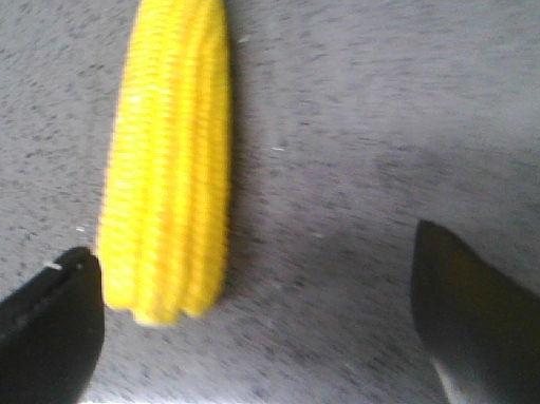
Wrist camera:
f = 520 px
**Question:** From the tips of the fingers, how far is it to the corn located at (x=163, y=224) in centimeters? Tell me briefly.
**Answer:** About 8.9 centimetres straight-line.

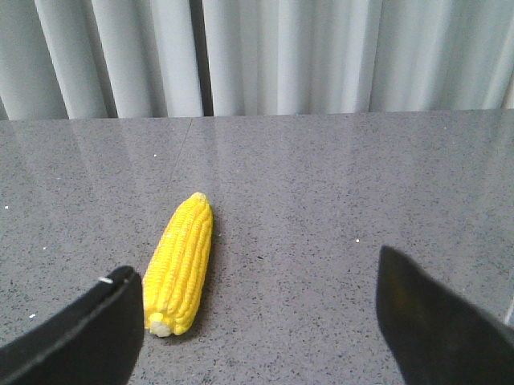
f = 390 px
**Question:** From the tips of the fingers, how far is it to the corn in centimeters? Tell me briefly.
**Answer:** About 22.2 centimetres straight-line.

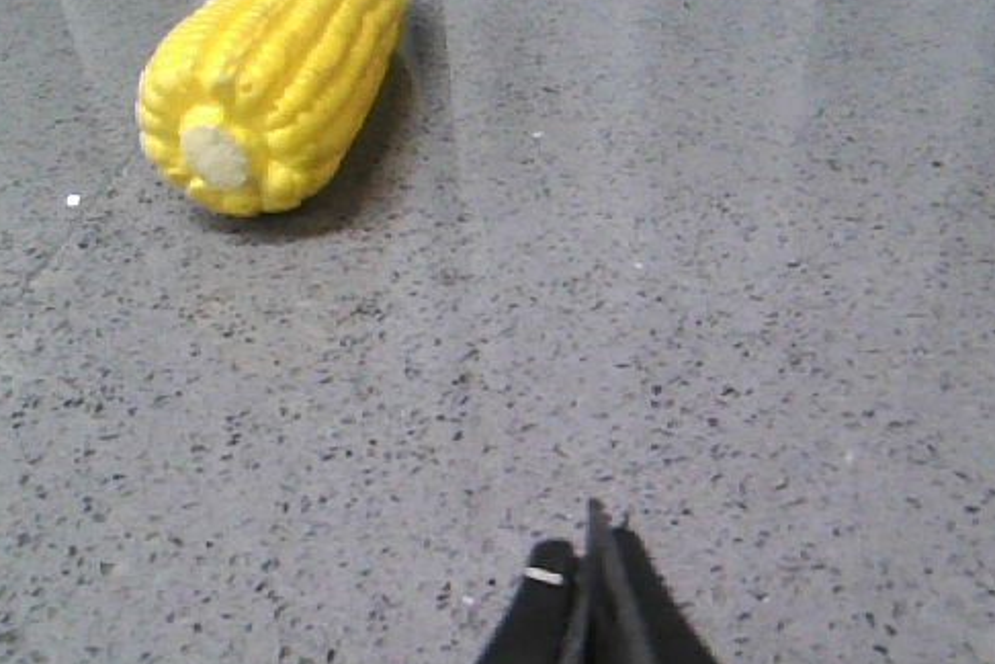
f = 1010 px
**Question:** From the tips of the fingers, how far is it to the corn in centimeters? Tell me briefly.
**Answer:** About 17.3 centimetres straight-line.

